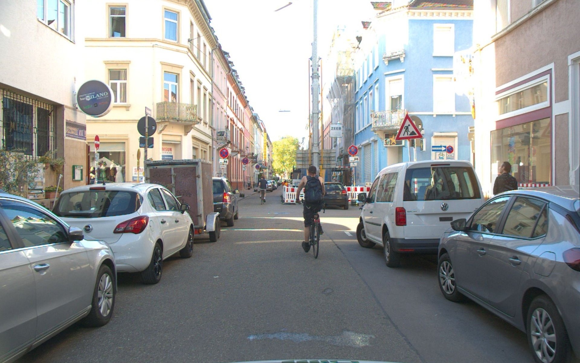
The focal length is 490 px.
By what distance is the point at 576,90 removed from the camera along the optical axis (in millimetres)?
9961

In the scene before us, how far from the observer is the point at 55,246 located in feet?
14.2

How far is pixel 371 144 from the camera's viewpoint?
33.4 metres

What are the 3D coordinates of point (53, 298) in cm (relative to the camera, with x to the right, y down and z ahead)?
(-200, 95, 404)

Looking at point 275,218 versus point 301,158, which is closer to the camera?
point 275,218

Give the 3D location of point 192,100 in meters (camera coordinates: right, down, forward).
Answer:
(-6.68, -4.87, 31.92)

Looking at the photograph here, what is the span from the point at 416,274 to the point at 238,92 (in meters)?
53.2

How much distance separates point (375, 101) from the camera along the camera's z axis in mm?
32365

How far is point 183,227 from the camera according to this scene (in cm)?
898

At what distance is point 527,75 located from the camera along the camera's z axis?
39.0 feet

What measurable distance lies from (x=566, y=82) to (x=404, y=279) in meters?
5.76

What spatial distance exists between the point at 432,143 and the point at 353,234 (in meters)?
16.5

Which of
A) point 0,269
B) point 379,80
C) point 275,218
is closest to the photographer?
point 0,269

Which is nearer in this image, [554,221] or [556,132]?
[554,221]

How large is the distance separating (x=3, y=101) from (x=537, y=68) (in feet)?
40.1

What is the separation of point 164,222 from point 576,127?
8.31 m

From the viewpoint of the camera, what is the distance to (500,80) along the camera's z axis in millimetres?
13387

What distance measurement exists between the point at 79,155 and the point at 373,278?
33.0 ft

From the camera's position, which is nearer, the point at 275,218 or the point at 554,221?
the point at 554,221

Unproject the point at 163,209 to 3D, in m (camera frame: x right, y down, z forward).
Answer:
(-2.17, 0.49, 8.07)

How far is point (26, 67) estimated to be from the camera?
1122cm

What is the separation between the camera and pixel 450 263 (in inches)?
254

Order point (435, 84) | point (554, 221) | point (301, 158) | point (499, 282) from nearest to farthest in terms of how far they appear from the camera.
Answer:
1. point (554, 221)
2. point (499, 282)
3. point (435, 84)
4. point (301, 158)
